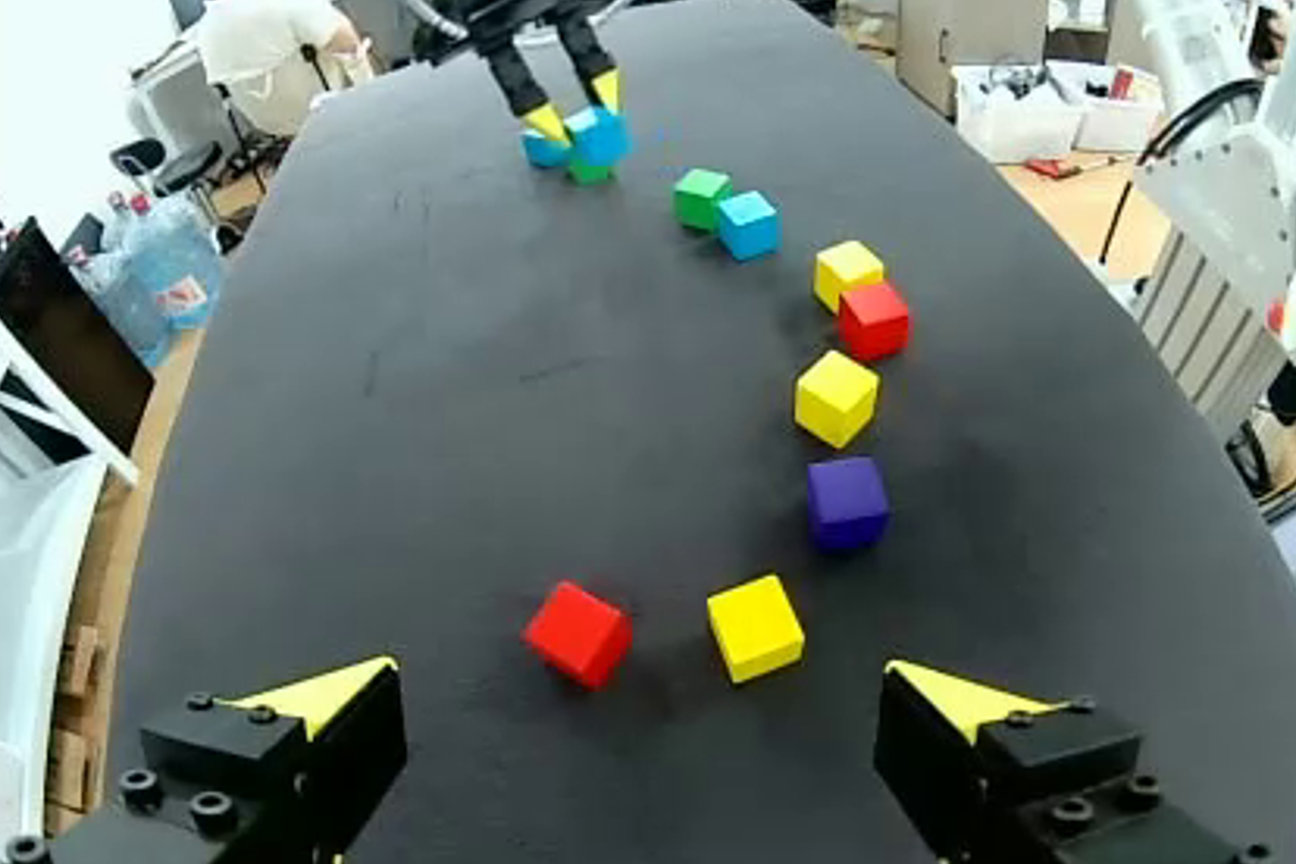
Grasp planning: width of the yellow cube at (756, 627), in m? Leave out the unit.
0.032

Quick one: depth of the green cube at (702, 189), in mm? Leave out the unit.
426

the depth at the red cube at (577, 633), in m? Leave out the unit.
0.255

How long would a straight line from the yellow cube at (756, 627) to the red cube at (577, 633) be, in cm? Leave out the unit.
7.1

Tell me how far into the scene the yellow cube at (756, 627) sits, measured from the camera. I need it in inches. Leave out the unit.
9.7

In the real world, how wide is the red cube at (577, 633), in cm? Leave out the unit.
3.7

